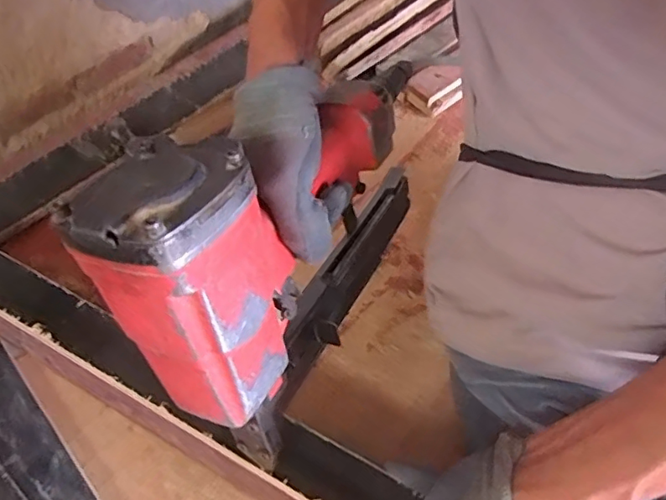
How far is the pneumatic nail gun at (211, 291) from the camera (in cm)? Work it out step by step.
Edges: (411, 63), (265, 468)
Physical size ~ 29.7 cm
Size in pixels = sqrt((411 - 265)**2 + (468 - 63)**2) = 431 px
Focal length ~ 560 px
Distance from the camera = focal length * physical size / size in pixels = 560 * 29.7 / 431 = 38.6 cm
